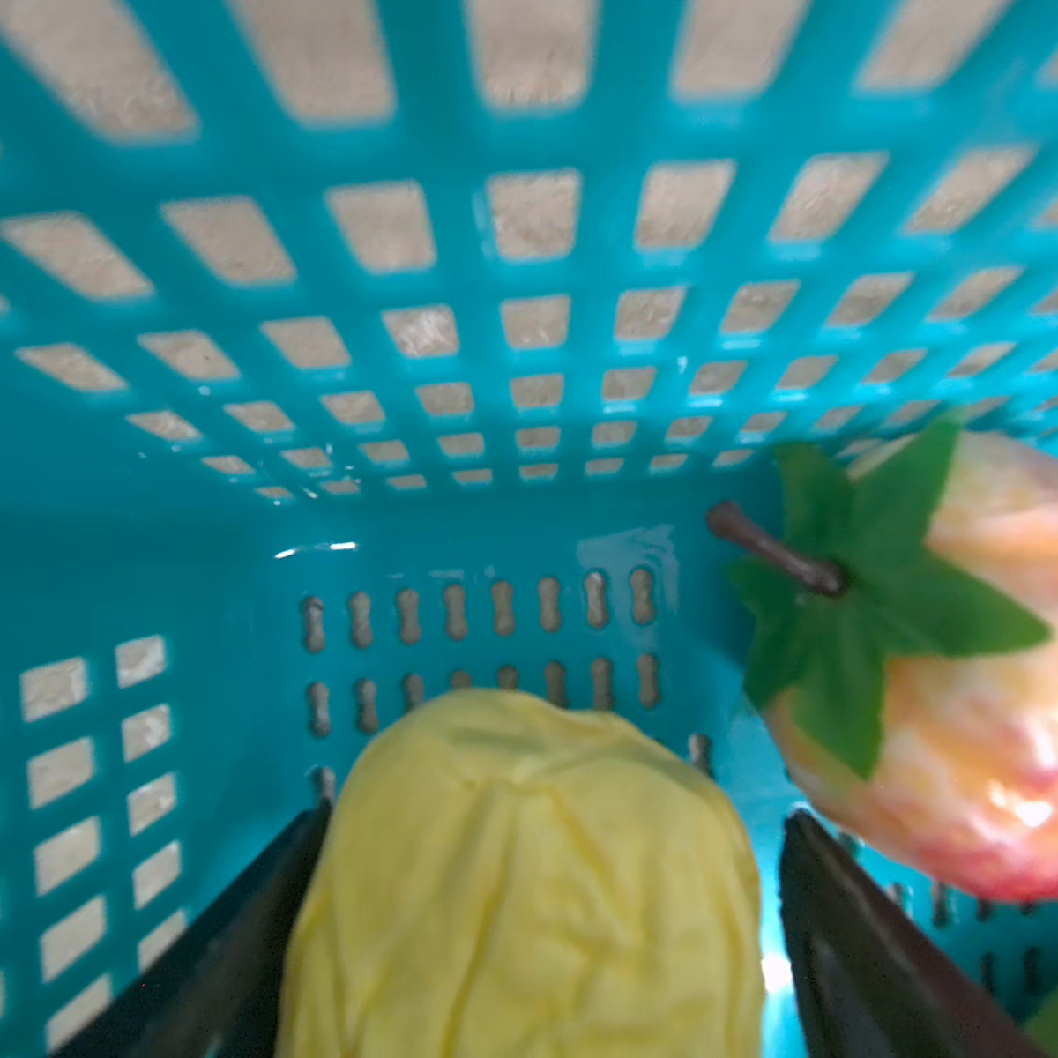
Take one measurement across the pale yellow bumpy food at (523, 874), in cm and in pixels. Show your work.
Physical size ≈ 5.5 cm
Opposite edges: (316, 874), (756, 874)
Size in the image = 756 - 316 = 440 px
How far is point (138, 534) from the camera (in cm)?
8.7
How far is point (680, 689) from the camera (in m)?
0.113
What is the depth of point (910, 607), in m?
0.073
